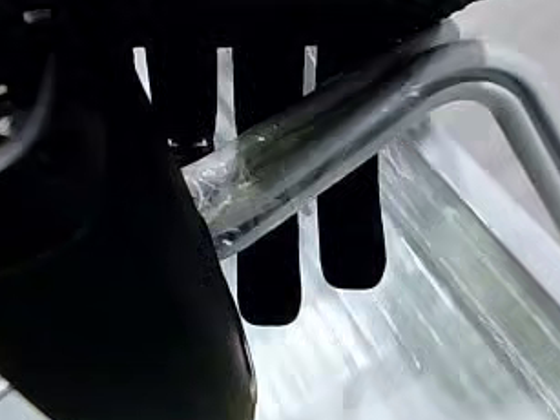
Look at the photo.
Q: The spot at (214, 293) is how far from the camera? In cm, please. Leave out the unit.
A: 8.0
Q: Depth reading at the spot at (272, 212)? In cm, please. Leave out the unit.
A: 10.4
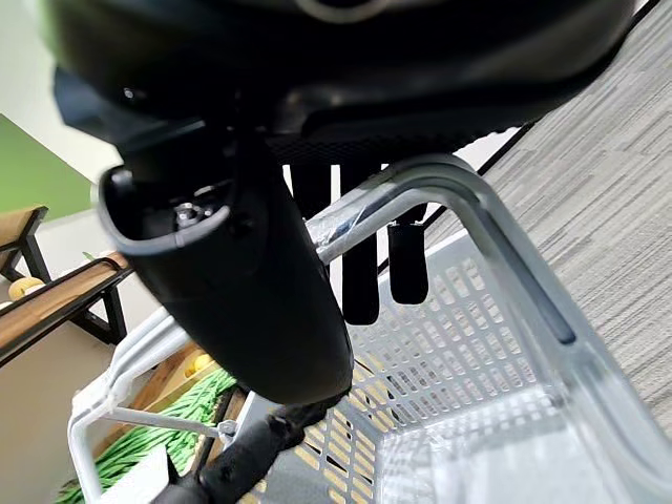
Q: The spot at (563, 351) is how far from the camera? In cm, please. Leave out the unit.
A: 9.5
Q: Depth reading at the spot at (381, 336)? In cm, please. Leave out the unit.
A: 33.4
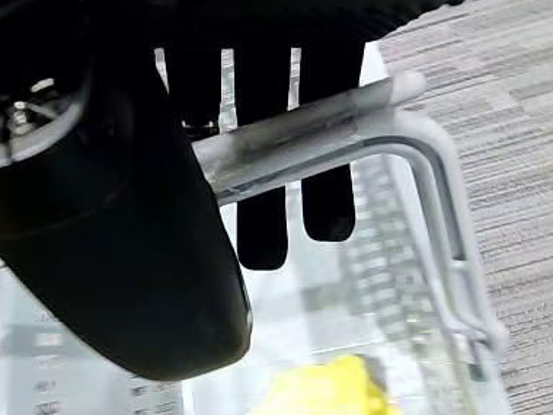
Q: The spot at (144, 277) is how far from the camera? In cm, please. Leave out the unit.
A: 7.6
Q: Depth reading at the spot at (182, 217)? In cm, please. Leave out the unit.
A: 7.4
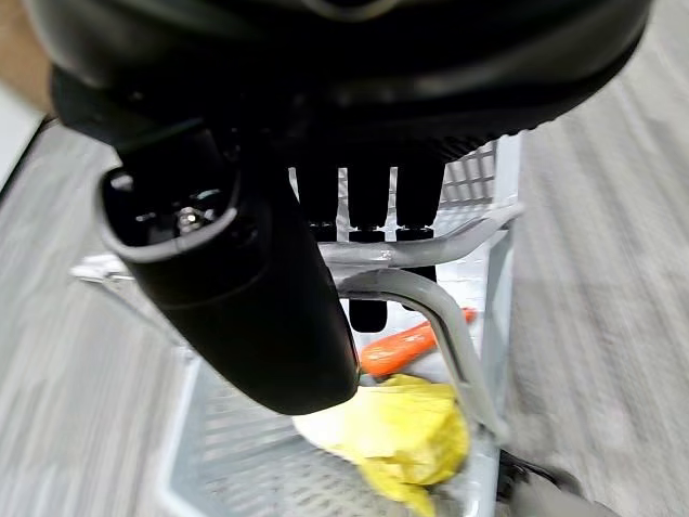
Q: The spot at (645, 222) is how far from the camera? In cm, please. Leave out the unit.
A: 56.5
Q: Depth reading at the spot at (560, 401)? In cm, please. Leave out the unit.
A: 49.1
